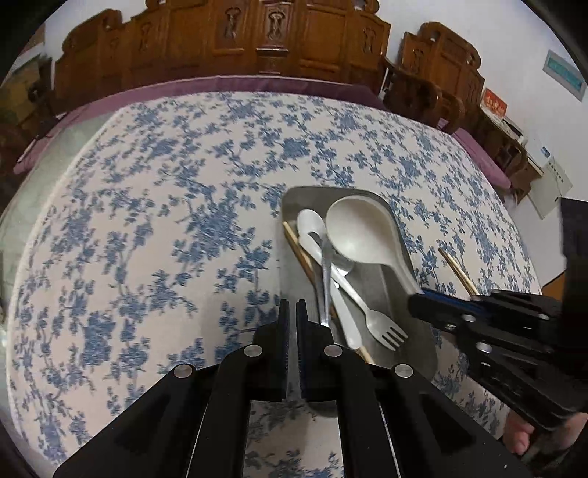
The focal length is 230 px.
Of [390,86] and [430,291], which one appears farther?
[390,86]

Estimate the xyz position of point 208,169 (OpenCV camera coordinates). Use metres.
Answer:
(-0.123, -0.116, 0.296)

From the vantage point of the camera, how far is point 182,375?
2.45 inches

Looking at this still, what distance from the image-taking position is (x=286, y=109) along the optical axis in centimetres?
42.9

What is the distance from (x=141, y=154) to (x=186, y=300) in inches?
11.18

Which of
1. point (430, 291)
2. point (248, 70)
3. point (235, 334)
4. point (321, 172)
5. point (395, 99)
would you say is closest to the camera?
point (430, 291)

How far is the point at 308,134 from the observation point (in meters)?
0.380

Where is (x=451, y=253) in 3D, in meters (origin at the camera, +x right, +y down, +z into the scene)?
(0.242, 0.004, 0.286)

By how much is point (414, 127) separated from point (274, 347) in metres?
0.691

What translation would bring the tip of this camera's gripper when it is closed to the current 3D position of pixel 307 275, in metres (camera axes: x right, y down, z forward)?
(0.015, -0.009, 0.099)

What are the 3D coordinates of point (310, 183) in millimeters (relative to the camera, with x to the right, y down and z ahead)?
(24, -93, 307)

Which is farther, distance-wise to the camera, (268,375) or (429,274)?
(429,274)

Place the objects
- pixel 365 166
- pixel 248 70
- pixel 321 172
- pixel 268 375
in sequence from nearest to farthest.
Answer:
pixel 268 375 < pixel 321 172 < pixel 365 166 < pixel 248 70

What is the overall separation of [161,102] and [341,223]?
22.08 inches

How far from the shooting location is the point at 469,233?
1.048ft

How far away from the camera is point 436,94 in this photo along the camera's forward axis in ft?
1.741

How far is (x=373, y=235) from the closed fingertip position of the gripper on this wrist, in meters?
0.088

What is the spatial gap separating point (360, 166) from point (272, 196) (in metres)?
0.171

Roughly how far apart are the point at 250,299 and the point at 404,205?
265mm

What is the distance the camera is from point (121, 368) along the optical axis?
0.492ft

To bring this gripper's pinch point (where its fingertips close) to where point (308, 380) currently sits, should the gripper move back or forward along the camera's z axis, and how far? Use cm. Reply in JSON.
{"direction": "back", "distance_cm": 6.3}

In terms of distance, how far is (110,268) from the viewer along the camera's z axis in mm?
198

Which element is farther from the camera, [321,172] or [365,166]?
[365,166]

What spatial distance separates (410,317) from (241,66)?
122.1 centimetres

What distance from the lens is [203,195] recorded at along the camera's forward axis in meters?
0.270

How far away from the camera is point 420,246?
0.918 feet

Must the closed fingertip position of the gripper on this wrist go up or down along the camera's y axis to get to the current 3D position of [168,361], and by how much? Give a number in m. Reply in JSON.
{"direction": "down", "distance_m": 0.068}
